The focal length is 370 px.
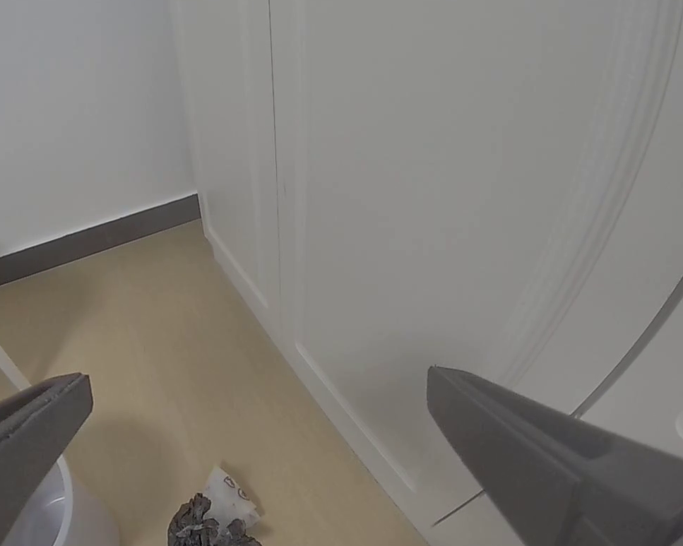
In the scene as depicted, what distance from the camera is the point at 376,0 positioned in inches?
8.78

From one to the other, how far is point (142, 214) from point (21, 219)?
13.85 inches

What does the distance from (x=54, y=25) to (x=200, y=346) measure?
2.661ft

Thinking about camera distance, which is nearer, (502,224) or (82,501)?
(502,224)

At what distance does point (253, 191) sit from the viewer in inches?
21.28

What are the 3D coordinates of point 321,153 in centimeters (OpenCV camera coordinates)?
(-1.8, -12.1, 36.1)

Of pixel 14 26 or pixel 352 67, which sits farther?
pixel 14 26

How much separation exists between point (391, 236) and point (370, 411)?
284 millimetres

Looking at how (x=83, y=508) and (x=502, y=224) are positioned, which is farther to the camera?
(x=83, y=508)

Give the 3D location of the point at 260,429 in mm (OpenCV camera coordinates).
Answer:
(-139, 294, 660)

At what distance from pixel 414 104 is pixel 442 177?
2.20 inches

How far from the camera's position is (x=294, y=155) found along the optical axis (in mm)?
406

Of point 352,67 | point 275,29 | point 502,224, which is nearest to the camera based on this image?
point 502,224

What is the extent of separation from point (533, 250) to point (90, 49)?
3.046 ft

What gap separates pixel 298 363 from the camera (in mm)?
681

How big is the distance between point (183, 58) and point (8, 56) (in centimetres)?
43.7

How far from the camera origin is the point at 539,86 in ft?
0.580

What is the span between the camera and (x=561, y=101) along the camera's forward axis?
17.2cm

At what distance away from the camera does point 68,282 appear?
2.740 feet

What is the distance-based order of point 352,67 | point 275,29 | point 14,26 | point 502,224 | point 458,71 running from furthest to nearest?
point 14,26 → point 275,29 → point 352,67 → point 502,224 → point 458,71

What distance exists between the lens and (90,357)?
2.283 ft

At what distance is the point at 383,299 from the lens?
1.244ft

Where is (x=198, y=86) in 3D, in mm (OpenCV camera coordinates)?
(-249, -331, 562)
